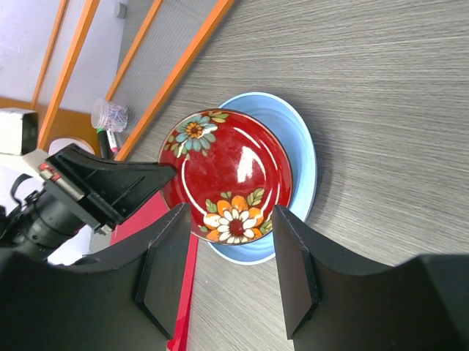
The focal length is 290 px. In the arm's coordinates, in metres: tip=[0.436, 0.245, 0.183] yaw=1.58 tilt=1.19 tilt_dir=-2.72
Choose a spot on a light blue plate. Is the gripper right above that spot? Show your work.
Light blue plate: at (272, 111)
Where the gripper would land: (358, 213)
Error right in the image ~ -0.078 m
Error up in the image ~ 0.113 m
Image right, in the arm's axes = (cos(yaw), sin(yaw)) = (cos(1.58), sin(1.58)) = (-0.009, 1.000)
Image up, in the arm's axes = (-sin(yaw), cos(yaw)) = (-1.000, -0.009)
Move = error right * image right + error up * image up = -0.078 * (-0.009, 1.000) + 0.113 * (-1.000, -0.009) = (-0.112, -0.079) m
Goal = tip + move = (0.436, 0.245) + (-0.112, -0.079) = (0.324, 0.166) m
Distance to move = sqrt((-0.112)**2 + (-0.079)**2) = 0.137 m
Lined up (within 0.02 m)? 0.137 >= 0.02, so no
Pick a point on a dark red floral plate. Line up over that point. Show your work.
Dark red floral plate: at (231, 164)
Where the gripper would land: (358, 213)
Error right in the image ~ -0.117 m
Error up in the image ~ 0.054 m
Image right, in the arm's axes = (cos(yaw), sin(yaw)) = (cos(1.58), sin(1.58)) = (-0.009, 1.000)
Image up, in the arm's axes = (-sin(yaw), cos(yaw)) = (-1.000, -0.009)
Move = error right * image right + error up * image up = -0.117 * (-0.009, 1.000) + 0.054 * (-1.000, -0.009) = (-0.053, -0.117) m
Goal = tip + move = (0.436, 0.245) + (-0.053, -0.117) = (0.383, 0.128) m
Distance to move = sqrt((-0.053)**2 + (-0.117)**2) = 0.128 m
Already lined up (within 0.02 m)? 0.128 >= 0.02, so no
